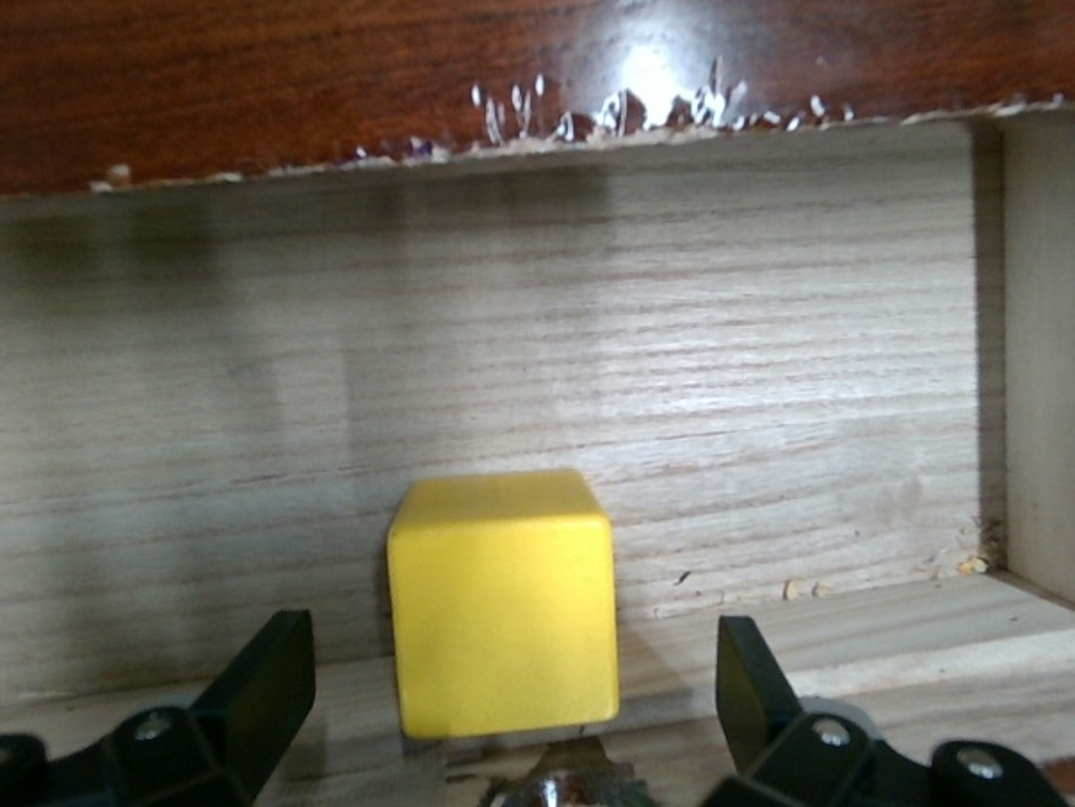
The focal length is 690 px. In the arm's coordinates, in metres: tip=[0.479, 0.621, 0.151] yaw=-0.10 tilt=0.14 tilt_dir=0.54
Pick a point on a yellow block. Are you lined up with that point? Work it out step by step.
Yellow block: at (501, 558)
Spot straight below the gripper: (521, 633)
Error right in the picture ≈ -0.004 m
Error up in the picture ≈ 0.021 m
Picture right, in the arm's axes = (cos(yaw), sin(yaw)) = (cos(-0.10), sin(-0.10)) = (0.995, -0.100)
Picture up, in the arm's axes = (-sin(yaw), cos(yaw)) = (0.100, 0.995)
Move = error right × picture right + error up × picture up = -0.004 × (0.995, -0.100) + 0.021 × (0.100, 0.995) = (-0.002, 0.021) m
Goal = tip + move = (0.479, 0.621) + (-0.002, 0.021) = (0.477, 0.642) m
Length of the move = √((-0.002)² + 0.021²) = 0.021 m
Lined up (within 0.02 m)? 0.021 ≥ 0.02, so no
